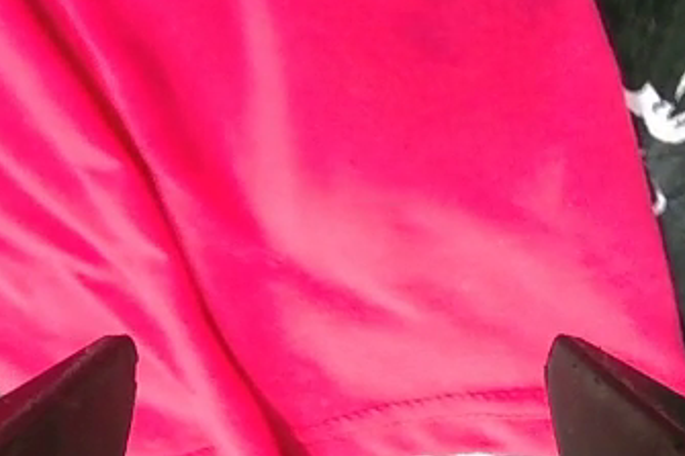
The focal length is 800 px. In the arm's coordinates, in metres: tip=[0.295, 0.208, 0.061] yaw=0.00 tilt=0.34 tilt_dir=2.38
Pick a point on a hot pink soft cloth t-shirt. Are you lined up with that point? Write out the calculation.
Hot pink soft cloth t-shirt: pixel (205, 54)
Going straight down, the gripper lands at: (394, 204)
Offset right in the picture ≈ -0.042 m
Offset up in the picture ≈ 0.035 m
Picture right, in the arm's axes = (cos(yaw), sin(yaw)) = (cos(0.00), sin(0.00)) = (1.000, 0.000)
Picture up, in the arm's axes = (-sin(yaw), cos(yaw)) = (0.000, 1.000)
Move = offset right * picture right + offset up * picture up = -0.042 * (1.000, 0.000) + 0.035 * (0.000, 1.000) = (-0.042, 0.035) m
Goal = tip + move = (0.295, 0.208) + (-0.042, 0.035) = (0.253, 0.243) m
Length of the move = sqrt((-0.042)^2 + 0.035^2) = 0.055 m
Lined up (within 0.02 m)? 0.055 >= 0.02, so no
